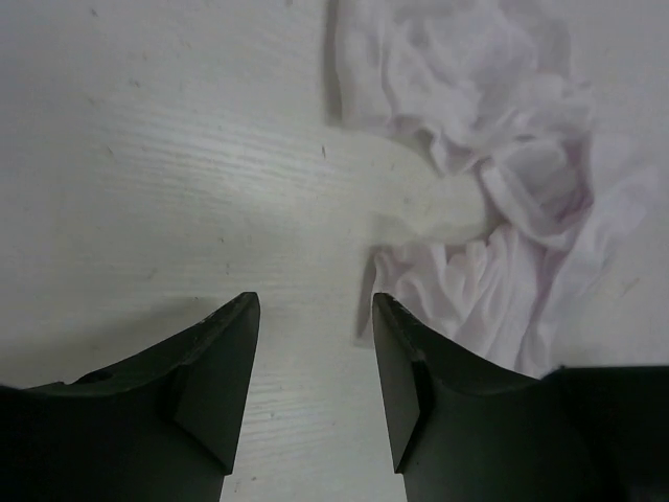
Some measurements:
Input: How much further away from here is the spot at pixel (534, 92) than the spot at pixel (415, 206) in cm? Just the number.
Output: 5.8
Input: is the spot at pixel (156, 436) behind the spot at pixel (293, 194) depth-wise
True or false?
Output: False.
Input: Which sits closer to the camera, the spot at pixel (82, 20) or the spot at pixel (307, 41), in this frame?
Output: spot at pixel (82, 20)
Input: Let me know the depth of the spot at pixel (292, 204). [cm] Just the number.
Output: 18.3
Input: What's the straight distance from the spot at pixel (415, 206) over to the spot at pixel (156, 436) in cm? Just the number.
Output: 18.6
